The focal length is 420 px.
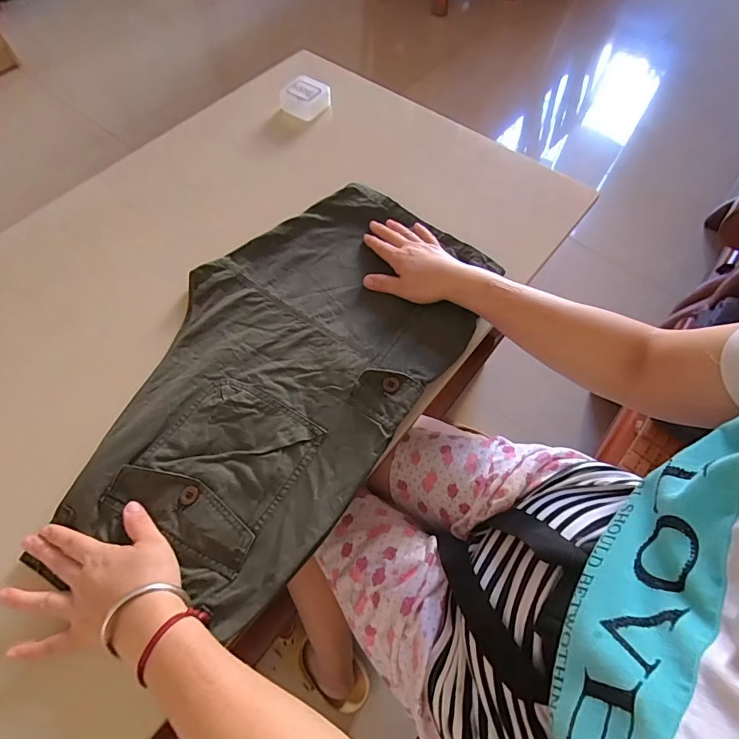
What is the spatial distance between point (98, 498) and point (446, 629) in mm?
351

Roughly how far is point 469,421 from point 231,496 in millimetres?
725

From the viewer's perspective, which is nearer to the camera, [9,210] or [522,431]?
[522,431]

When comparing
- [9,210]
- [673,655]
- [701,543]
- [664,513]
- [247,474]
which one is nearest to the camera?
[673,655]

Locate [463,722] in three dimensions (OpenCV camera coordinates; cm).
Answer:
(8.2, 30.8, 36.3)

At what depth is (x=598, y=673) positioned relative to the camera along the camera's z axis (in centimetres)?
21.8

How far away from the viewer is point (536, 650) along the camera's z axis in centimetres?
28.6

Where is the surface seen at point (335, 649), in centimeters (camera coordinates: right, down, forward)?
(-5.4, 44.6, 66.4)

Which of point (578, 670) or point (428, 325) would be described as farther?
point (428, 325)

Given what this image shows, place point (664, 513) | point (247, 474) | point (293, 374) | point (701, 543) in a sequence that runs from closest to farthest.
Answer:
point (701, 543) < point (664, 513) < point (247, 474) < point (293, 374)

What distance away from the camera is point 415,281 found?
48.0 centimetres

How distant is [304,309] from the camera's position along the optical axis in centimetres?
50.5

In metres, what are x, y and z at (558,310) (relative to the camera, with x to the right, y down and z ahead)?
(0.192, -0.060, 0.423)

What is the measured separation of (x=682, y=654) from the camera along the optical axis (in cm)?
19.6

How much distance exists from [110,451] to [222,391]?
0.120 meters

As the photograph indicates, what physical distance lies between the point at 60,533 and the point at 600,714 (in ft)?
1.416

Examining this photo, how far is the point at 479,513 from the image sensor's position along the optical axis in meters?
0.463

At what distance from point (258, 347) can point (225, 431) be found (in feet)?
0.347

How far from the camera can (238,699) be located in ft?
0.898

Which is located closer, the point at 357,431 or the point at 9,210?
the point at 357,431

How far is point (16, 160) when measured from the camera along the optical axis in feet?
6.227

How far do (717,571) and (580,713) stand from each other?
0.334 feet

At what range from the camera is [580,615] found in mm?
253
